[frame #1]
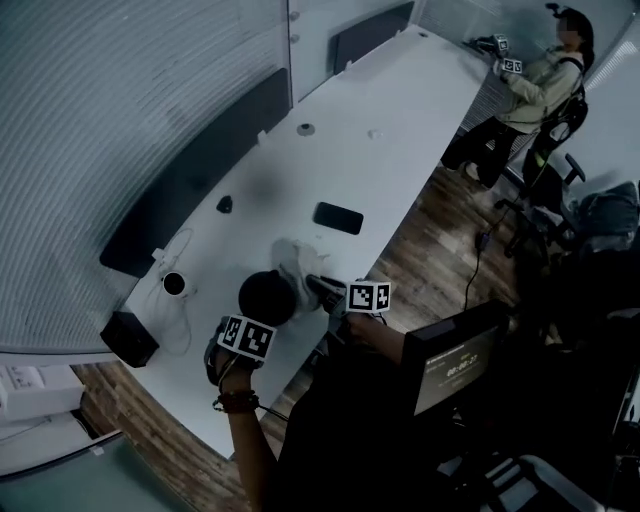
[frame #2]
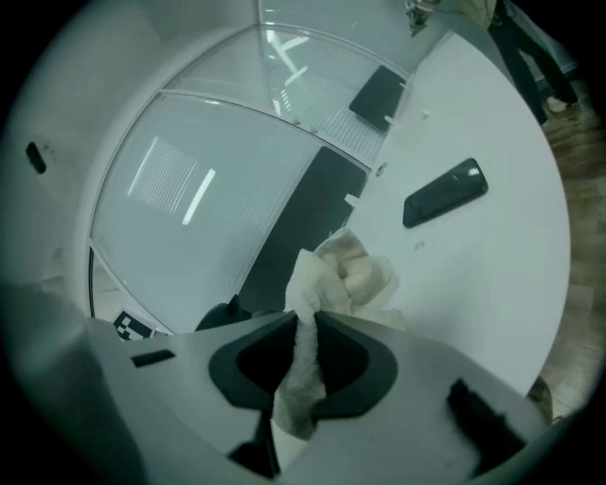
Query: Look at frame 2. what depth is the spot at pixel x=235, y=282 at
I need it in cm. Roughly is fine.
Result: 57
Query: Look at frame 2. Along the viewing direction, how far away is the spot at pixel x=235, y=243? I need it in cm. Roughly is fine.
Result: 57
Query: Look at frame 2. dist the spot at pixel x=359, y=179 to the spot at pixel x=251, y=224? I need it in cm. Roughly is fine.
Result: 50
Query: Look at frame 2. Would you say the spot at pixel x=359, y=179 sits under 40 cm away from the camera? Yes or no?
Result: No.
